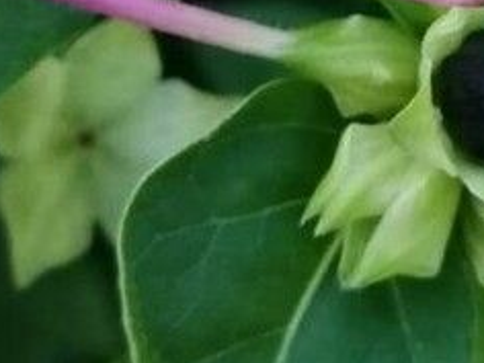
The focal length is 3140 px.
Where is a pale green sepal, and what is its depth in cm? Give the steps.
Pixel: (89, 142)
Edge pixels: (9, 243), (156, 52)
Size in pixels = sqrt((156 - 9)^2 + (243 - 52)^2) = 241 px
Real size: about 1.4 cm
Distance = focal length * real size / size in pixels = 3140 * 1.4 / 241 = 18.2 cm
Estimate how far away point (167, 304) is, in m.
0.157
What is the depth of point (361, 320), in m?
0.163
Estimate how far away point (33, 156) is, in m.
0.179
